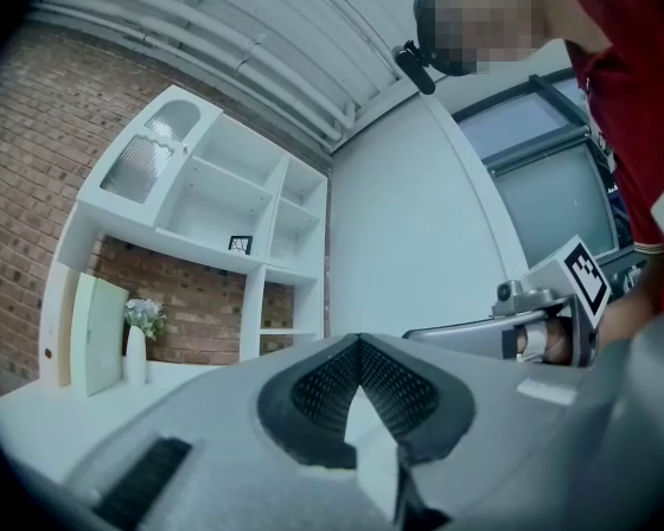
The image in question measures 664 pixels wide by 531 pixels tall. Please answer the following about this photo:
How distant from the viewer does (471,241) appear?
65.8 cm

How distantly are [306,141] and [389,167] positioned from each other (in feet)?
2.915

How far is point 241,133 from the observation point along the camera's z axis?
29.11 inches

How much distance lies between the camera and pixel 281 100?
1.021 meters

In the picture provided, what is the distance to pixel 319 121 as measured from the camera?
1.189m

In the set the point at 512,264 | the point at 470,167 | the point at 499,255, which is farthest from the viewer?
the point at 470,167

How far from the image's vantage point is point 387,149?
116.3 centimetres

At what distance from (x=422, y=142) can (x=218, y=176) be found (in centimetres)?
120.0

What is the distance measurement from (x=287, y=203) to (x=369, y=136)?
114.8 centimetres

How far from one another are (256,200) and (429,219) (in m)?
0.882

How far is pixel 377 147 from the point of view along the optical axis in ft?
4.077

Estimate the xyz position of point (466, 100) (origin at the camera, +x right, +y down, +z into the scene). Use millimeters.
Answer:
(1089, -1368, 869)

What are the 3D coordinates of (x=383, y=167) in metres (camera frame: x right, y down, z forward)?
(0.366, -0.712, 1.150)

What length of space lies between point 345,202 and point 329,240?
0.336 meters

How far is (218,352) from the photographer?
0.733 m

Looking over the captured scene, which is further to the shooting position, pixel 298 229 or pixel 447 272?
pixel 298 229

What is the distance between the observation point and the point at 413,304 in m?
0.816

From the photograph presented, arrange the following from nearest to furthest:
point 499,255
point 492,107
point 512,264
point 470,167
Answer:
point 512,264 → point 499,255 → point 470,167 → point 492,107

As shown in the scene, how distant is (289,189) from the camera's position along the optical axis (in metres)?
1.144

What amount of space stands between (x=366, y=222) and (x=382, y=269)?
0.362 m

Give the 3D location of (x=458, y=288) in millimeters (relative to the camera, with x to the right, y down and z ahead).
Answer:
(547, 112, 671)

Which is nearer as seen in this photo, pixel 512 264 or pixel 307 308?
pixel 512 264

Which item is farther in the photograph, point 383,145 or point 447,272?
point 383,145
